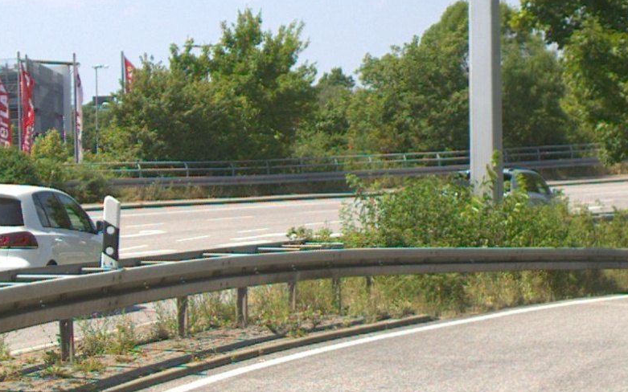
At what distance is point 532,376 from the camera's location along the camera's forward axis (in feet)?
76.8

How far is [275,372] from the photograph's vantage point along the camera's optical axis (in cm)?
2267

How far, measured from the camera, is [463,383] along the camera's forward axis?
22.2 metres

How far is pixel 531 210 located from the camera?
38.6 m

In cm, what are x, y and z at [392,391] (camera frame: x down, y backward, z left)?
(148, -2107, -60)

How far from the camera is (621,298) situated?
124ft

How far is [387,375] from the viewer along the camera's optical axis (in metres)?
22.8

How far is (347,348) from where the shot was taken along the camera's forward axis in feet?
84.2

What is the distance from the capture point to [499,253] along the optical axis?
34601 millimetres

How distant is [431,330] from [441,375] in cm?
616

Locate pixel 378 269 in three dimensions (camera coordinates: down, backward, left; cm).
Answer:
(78, -2973, -69)

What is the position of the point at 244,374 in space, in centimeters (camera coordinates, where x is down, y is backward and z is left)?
(143, -2218, 56)

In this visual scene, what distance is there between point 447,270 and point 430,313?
55.8 inches

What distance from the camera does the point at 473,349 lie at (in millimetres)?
26552

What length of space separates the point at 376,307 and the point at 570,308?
461 cm

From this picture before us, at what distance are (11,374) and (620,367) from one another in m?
6.56
